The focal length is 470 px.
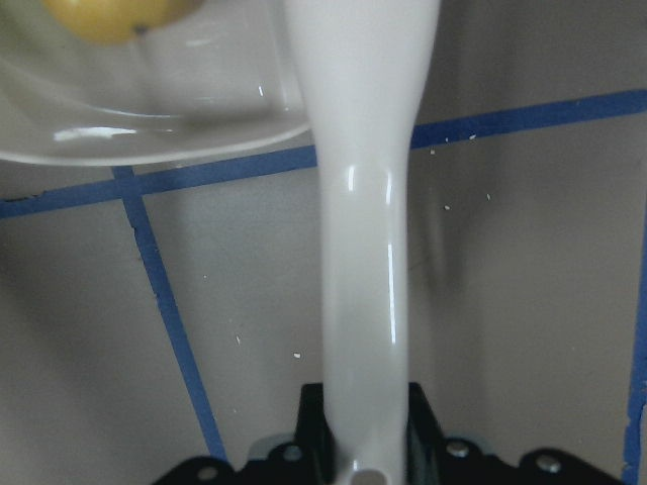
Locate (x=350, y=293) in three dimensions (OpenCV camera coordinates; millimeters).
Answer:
(7, 13, 124)

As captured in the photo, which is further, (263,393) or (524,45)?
(263,393)

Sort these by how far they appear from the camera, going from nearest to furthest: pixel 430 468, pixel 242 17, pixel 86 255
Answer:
pixel 430 468
pixel 242 17
pixel 86 255

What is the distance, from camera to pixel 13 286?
24.3cm

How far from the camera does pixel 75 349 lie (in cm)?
25.6

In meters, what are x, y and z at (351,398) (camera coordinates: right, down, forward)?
(0.007, 0.042, 0.127)

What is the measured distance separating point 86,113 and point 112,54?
29 mm

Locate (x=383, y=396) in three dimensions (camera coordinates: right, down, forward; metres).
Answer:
(0.016, 0.041, 0.126)

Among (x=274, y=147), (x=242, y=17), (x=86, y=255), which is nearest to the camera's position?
(x=242, y=17)

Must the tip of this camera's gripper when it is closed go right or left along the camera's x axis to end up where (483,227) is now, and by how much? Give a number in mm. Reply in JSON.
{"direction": "right", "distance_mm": 62}

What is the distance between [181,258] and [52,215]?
6.5 centimetres

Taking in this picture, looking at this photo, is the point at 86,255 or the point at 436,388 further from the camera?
the point at 436,388

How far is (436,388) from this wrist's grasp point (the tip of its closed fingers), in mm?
109

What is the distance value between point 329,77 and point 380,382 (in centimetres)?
8.1

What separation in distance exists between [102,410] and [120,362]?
1.51 inches

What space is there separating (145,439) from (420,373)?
16.7cm

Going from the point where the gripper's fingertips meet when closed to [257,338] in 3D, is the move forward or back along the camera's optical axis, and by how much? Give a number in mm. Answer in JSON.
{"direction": "forward", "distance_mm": 88}

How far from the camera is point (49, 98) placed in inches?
8.01

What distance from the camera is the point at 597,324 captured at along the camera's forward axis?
9.32 inches

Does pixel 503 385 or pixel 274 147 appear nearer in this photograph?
pixel 274 147

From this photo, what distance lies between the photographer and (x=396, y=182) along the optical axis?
0.405 ft

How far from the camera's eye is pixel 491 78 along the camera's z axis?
195mm

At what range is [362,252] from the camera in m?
0.123

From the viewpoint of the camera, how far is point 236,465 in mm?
283

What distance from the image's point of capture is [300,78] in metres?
0.127

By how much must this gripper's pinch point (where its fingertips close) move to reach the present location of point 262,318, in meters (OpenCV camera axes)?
(-0.045, -0.019, 0.084)

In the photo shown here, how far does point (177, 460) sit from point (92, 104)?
0.684 ft
